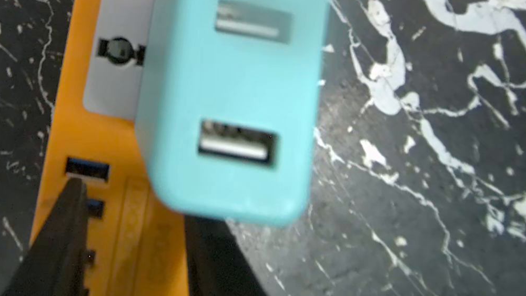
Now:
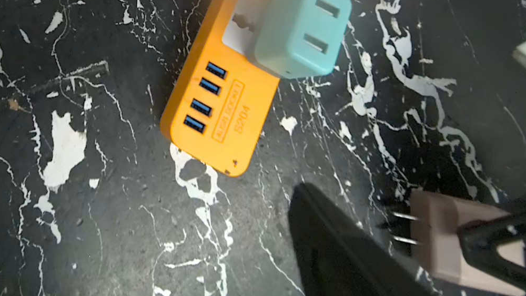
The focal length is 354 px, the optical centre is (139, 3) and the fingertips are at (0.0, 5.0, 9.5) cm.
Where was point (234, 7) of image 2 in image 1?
[96, 32]
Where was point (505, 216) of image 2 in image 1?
out of view
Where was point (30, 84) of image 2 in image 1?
out of view
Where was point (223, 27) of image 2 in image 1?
[81, 84]
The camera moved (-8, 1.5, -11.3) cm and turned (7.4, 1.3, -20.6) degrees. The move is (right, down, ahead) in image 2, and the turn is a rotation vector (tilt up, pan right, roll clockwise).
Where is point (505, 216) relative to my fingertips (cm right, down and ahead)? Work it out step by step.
Same point in image 1: out of view, so can't triangulate
Estimated depth ≈ 18.7 cm
Right of the camera ≈ 19.5 cm
Down from the camera ≈ 10.6 cm
From the fingertips = (right, down, depth) - fingertips = (19.5, 10.6, 18.7) - (0.0, 5.0, 9.5) = (19.5, 5.6, 9.2) cm
If I closed now, would that point be between the fingertips? no
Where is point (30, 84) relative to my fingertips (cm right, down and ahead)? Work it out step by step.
Same point in image 1: out of view, so can't triangulate
Estimated depth ≈ 21.9 cm
Right of the camera ≈ -6.7 cm
Down from the camera ≈ 4.7 cm
From the fingertips = (right, down, depth) - fingertips = (-6.7, 4.7, 21.9) - (0.0, 5.0, 9.5) = (-6.7, -0.3, 12.4) cm
If I closed now, would that point be between the fingertips? no
